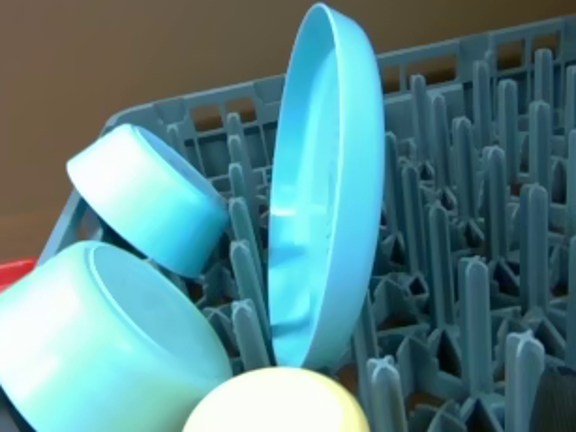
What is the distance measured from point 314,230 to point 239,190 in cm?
17.6

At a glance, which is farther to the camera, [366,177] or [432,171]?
[432,171]

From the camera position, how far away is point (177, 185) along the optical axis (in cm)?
37.5

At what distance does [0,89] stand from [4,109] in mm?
21

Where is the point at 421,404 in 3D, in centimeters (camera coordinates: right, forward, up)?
(6.9, 33.5, -9.9)

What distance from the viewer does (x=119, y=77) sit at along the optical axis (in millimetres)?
572

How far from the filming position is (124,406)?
236 millimetres

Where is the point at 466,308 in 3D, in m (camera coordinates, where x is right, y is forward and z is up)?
(0.083, 0.296, -0.043)

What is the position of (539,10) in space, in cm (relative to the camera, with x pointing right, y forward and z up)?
(23.6, 57.6, 19.4)

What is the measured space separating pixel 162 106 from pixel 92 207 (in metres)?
0.208

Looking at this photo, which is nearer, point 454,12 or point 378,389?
point 378,389

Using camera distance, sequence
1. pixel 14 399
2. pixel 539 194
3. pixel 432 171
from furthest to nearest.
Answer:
pixel 432 171, pixel 539 194, pixel 14 399

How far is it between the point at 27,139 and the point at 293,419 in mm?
505

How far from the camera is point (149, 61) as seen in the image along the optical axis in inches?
22.30

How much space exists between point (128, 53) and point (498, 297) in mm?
389

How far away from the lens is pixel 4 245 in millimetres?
580

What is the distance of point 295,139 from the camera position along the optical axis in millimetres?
388

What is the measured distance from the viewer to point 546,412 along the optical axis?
0.318 ft

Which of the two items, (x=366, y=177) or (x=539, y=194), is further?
(x=539, y=194)

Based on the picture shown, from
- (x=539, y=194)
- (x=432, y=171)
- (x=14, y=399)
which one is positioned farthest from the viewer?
(x=432, y=171)

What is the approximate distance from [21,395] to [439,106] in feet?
1.408

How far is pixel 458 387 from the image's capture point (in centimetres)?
33.0

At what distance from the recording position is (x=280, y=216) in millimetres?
400
